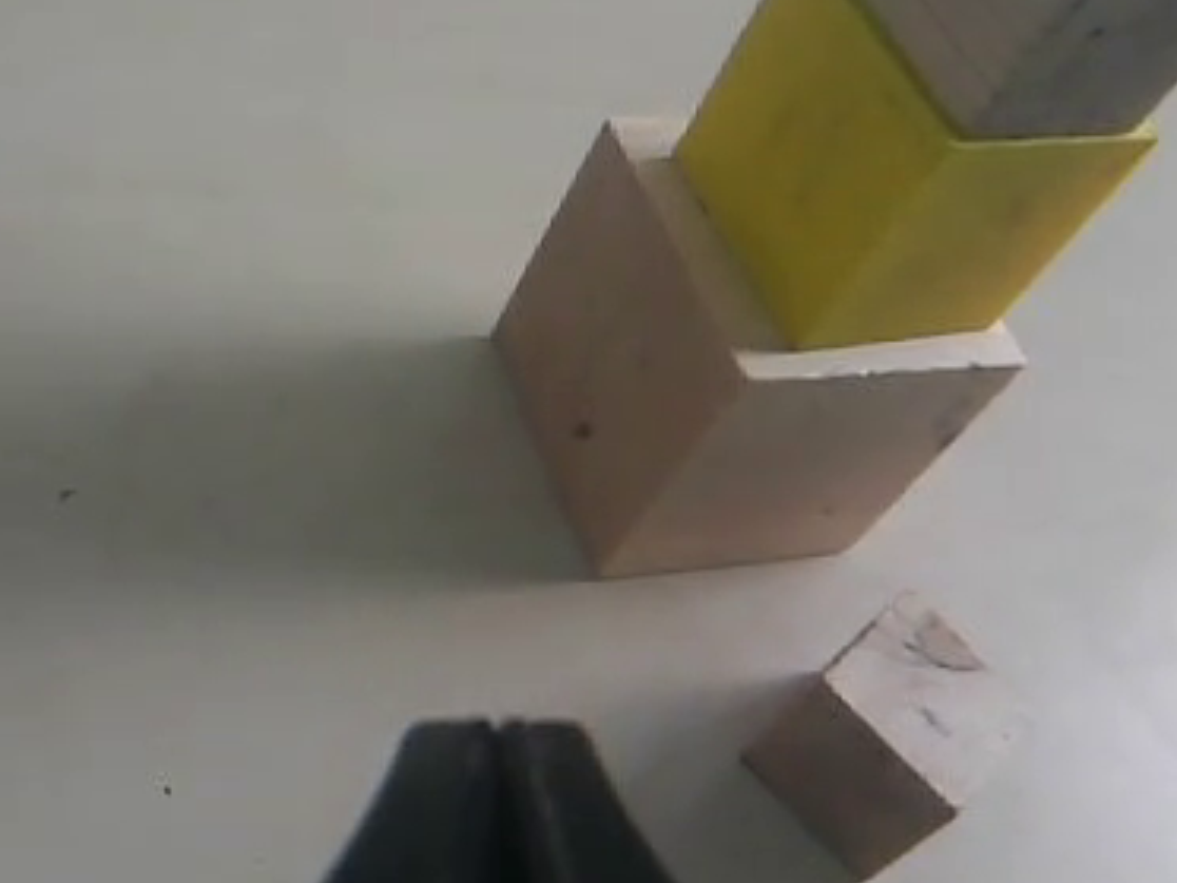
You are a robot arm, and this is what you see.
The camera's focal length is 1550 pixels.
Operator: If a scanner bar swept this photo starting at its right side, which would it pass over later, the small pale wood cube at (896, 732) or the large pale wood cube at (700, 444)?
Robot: the large pale wood cube
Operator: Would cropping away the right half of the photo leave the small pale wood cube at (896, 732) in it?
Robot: no
